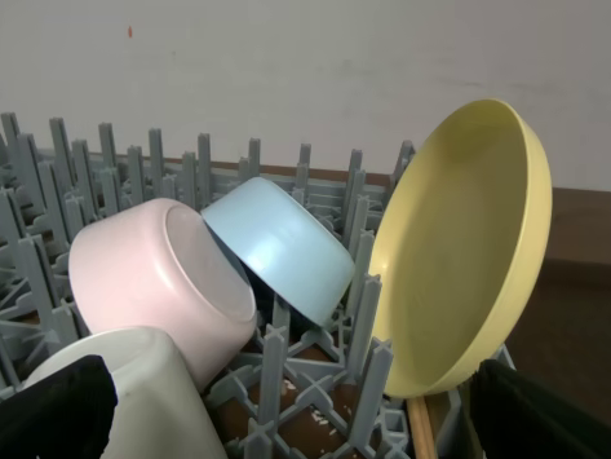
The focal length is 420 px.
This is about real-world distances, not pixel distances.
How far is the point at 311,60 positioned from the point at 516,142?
0.387m

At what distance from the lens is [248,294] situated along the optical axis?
260mm

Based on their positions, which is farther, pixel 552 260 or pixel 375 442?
pixel 552 260

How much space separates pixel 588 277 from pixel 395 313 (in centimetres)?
25.2

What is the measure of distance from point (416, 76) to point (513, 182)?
38.1cm

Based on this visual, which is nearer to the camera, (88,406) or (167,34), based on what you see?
(88,406)

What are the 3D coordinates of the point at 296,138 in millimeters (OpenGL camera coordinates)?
(-13, 129, -601)

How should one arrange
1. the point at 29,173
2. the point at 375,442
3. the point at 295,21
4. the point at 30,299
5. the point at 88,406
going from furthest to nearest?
1. the point at 295,21
2. the point at 29,173
3. the point at 30,299
4. the point at 375,442
5. the point at 88,406

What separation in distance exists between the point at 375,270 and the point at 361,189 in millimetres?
89

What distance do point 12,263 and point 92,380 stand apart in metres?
0.339

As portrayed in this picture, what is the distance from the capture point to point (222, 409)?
0.264 metres

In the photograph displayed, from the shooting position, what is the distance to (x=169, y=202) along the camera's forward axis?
243 millimetres

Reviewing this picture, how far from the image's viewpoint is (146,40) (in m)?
0.529

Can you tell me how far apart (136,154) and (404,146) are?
28.5cm

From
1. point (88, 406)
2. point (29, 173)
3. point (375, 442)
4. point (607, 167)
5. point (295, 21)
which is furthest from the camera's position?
point (607, 167)

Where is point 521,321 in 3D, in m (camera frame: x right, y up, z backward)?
(0.188, -0.080, -0.370)

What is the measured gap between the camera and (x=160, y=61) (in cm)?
54.2

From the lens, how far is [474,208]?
0.269 metres

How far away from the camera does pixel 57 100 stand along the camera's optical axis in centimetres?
56.0

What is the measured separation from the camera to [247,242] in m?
0.245

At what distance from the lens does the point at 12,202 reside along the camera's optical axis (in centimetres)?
30.3

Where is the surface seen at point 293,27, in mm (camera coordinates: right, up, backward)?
(-15, 254, -528)
